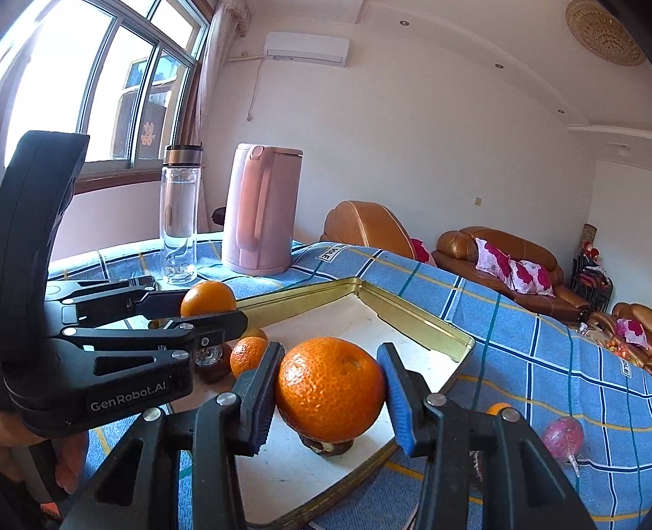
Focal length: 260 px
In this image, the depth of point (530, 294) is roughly 1.922 metres.
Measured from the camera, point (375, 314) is 0.351 metres away.
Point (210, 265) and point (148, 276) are 0.126 metres apart.
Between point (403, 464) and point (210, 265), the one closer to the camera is point (403, 464).
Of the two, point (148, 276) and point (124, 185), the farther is point (124, 185).
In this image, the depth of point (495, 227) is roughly 2.544 metres.
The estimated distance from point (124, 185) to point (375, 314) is 1.573 metres.
